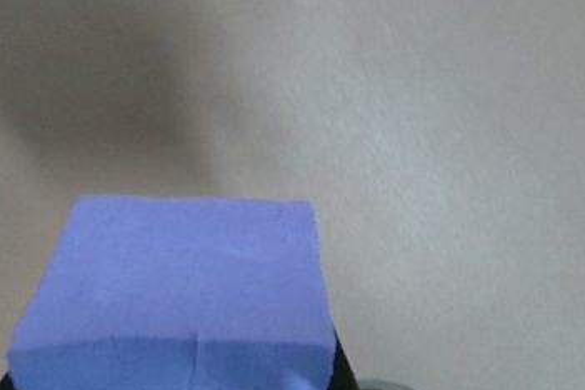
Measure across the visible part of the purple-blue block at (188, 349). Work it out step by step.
Physical size ≈ 5.9 cm
Edge pixels: (10, 349), (334, 349)
Apparent size = 334 − 10 = 324 px
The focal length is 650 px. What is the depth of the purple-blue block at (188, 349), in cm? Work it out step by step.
Distance from the camera = focal length × physical size / apparent size = 650 × 5.9 / 324 = 11.8 cm
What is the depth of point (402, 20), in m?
0.275
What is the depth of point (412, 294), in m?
0.296
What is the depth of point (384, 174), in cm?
28.6
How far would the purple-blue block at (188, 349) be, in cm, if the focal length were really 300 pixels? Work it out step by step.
Distance from the camera = focal length × physical size / apparent size = 300 × 5.9 / 324 = 5.5 cm
